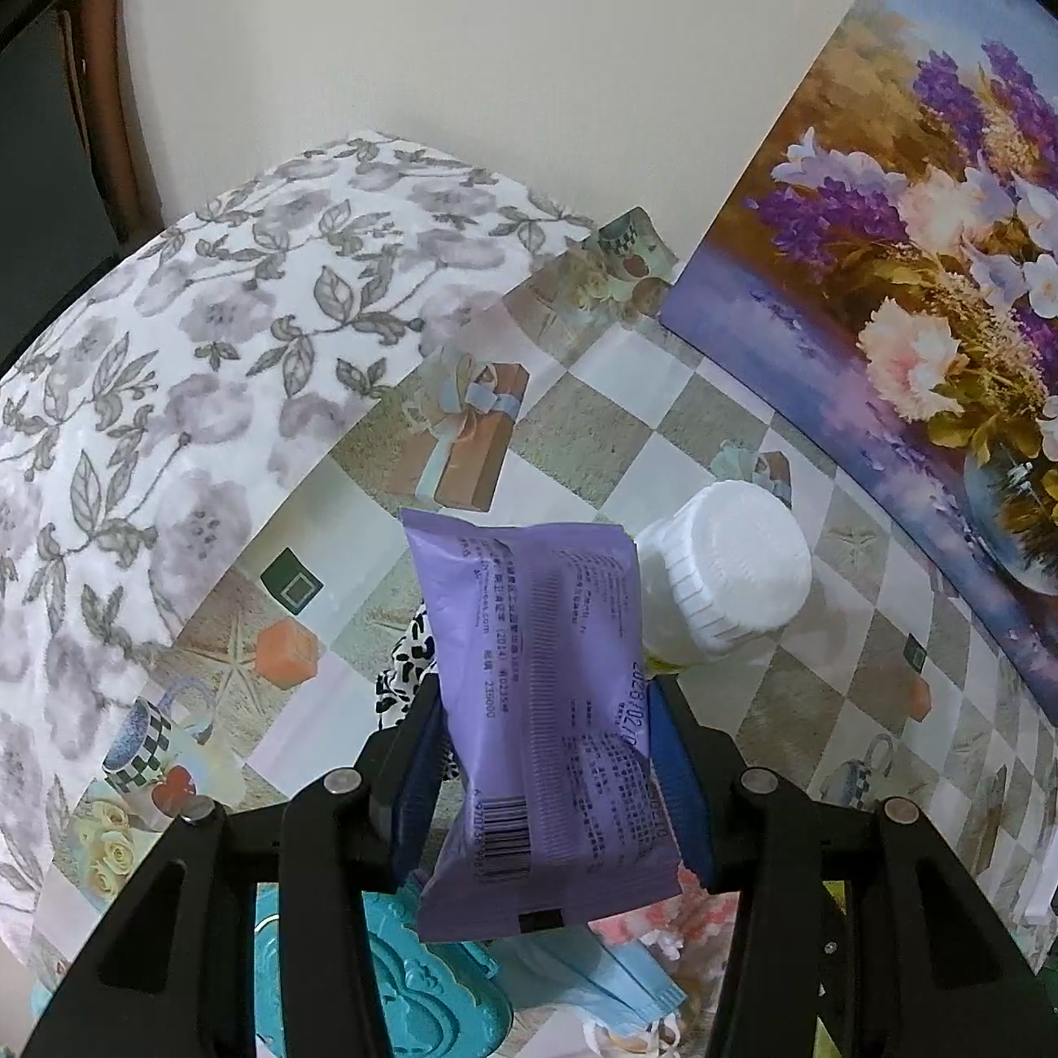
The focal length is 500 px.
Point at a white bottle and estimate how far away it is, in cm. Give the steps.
Position in the image: (725, 567)
Opposite edges: (679, 509), (747, 642)
Size in pixels = √((747 − 679)² + (642 − 509)²) = 149 px
Physical size ≈ 4.6 cm
Distance = focal length × physical size ÷ size in pixels = 500 × 4.6 ÷ 149 = 15.4 cm
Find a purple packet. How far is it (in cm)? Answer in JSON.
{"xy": [557, 835], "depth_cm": 9.4}
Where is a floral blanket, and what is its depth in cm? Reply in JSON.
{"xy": [150, 431], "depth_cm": 21.6}
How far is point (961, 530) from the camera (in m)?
0.28
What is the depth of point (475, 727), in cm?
9.6
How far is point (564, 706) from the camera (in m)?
0.10
